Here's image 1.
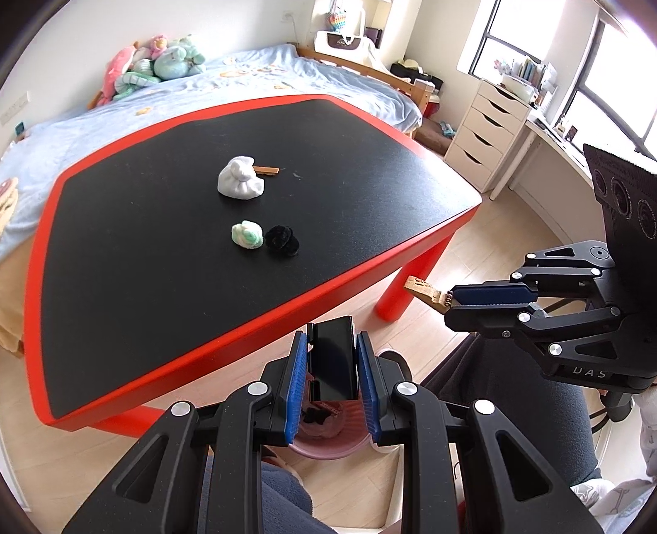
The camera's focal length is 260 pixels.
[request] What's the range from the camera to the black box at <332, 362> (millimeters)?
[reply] 115 millimetres.
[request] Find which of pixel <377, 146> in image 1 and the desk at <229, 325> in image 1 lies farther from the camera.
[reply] Pixel <377, 146> in image 1.
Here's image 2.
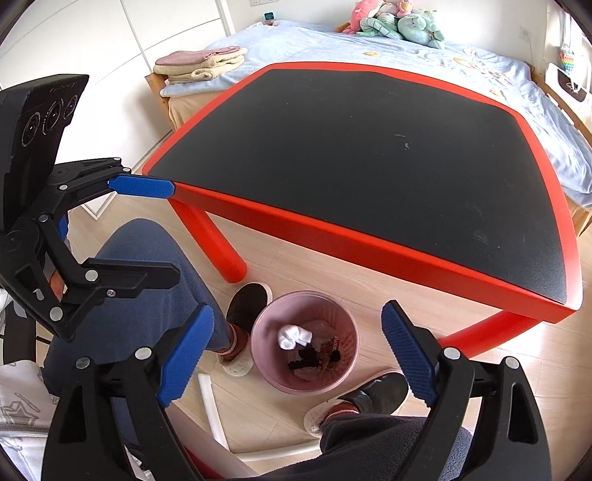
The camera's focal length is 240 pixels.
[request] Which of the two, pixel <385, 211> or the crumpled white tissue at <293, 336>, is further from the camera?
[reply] The crumpled white tissue at <293, 336>.
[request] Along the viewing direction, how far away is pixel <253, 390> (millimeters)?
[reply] 552 millimetres.
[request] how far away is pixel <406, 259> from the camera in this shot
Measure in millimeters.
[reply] 202 millimetres.
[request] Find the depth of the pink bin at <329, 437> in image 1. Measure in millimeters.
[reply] 507 millimetres.
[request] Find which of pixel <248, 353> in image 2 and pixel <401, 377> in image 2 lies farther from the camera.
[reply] Pixel <248, 353> in image 2.
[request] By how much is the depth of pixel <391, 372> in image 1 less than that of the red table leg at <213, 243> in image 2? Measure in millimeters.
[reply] 490 millimetres.
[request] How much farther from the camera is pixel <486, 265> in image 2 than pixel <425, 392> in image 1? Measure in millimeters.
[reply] 104 millimetres.
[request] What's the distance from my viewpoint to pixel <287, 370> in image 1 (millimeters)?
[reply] 88 millimetres.
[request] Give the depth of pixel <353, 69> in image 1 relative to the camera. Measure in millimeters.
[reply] 1027 millimetres.
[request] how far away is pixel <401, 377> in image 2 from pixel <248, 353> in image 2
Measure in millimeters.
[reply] 398 millimetres.
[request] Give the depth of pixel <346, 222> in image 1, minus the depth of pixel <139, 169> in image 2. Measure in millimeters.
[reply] -978 millimetres.
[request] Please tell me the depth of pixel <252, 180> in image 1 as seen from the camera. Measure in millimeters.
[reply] 277 millimetres.
